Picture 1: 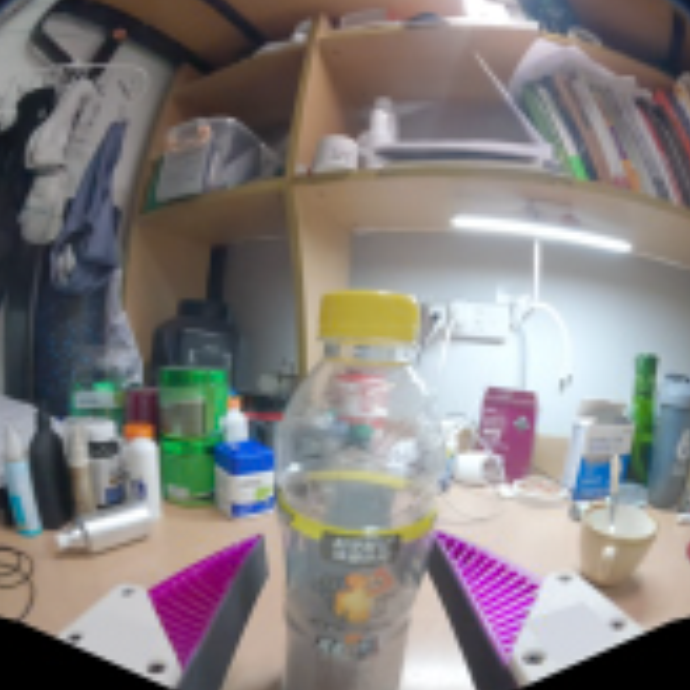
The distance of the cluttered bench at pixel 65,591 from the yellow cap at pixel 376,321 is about 13 inches.
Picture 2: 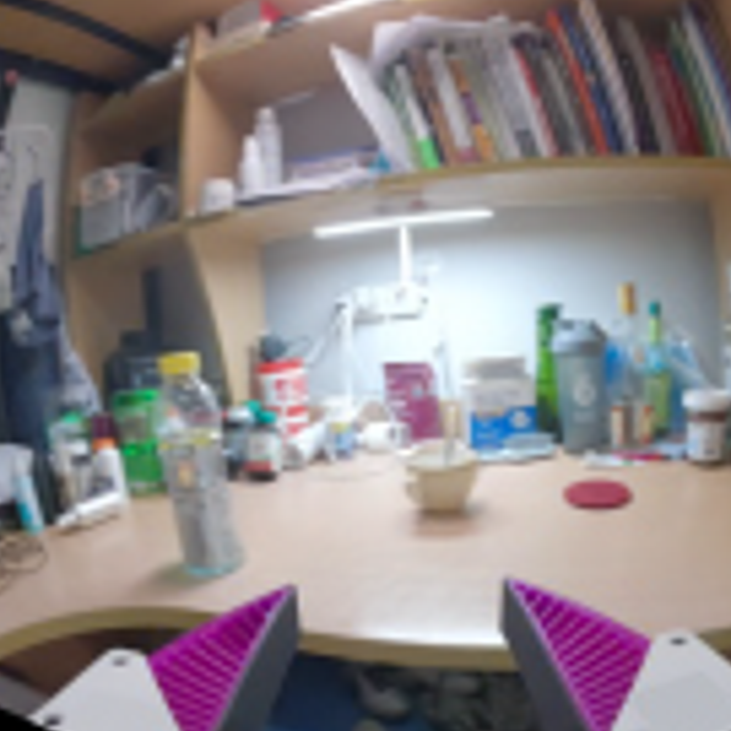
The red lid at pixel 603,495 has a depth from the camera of 21 inches.
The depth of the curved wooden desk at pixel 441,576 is 16 inches.
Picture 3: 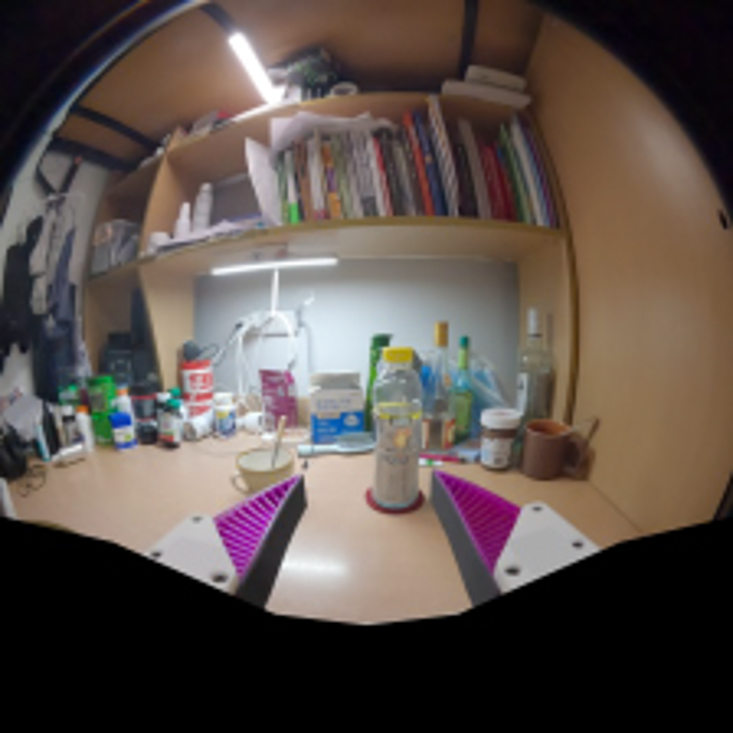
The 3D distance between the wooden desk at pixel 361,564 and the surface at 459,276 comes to 32 inches.
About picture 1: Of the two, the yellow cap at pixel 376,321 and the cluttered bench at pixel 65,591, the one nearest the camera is the yellow cap.
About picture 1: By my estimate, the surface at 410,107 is 29 inches from the camera.
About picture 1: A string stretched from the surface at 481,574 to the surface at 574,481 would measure 20 inches.
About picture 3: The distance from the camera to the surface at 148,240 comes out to 21 inches.
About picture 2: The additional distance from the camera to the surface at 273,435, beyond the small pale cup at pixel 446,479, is 10 inches.
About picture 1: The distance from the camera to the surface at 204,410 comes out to 17 inches.
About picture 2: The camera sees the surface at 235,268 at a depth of 38 inches.
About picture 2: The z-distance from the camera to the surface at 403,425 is 36 inches.
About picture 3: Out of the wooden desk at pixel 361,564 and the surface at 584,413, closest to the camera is the wooden desk at pixel 361,564.
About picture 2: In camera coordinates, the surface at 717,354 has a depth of 35 inches.
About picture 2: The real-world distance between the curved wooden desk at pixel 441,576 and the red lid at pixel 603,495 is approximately 11 inches.
